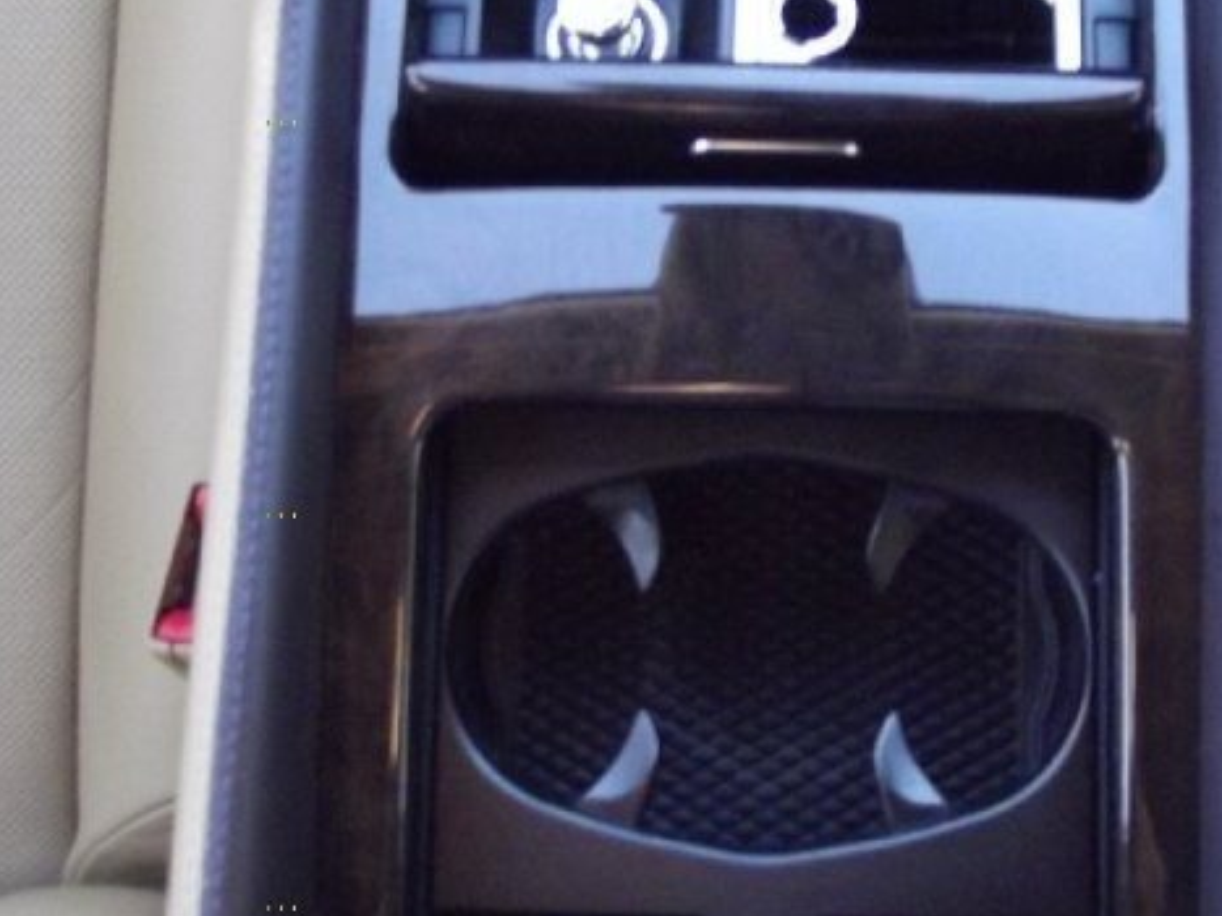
<question>What's the z-distance of the round cup holder at (768, 655) from the camera? Roughly is fine. Answer in a sentence.</question>
<answer>It's roughly 91 centimeters from the lens.</answer>
<question>Longest visible extent of the round cup holder at (768, 655)? Roughly is fine. Answer in a sentence.</question>
<answer>I'd put the round cup holder at (768, 655) at 17 centimeters.</answer>
<question>Estimate the distance from the camera to the cup holder at (760, 687). Roughly is fine. Tell me briefly.</question>
<answer>91 centimeters, roughly.</answer>
